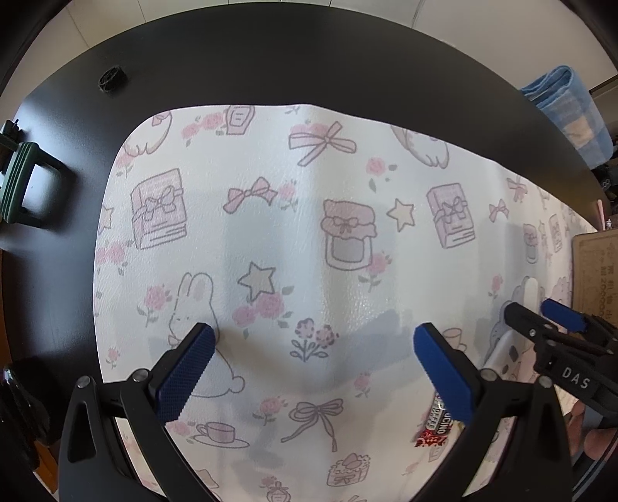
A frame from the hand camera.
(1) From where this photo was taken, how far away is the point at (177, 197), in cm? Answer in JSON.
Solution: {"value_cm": 11.2}
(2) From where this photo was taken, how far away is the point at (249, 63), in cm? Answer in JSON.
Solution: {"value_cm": 12.5}
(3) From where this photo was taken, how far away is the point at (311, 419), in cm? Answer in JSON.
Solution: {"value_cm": 11.3}
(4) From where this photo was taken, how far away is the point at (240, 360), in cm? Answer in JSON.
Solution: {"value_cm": 11.1}
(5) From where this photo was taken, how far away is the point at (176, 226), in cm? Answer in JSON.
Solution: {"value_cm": 11.1}
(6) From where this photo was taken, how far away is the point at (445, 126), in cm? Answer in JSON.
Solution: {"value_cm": 14.4}
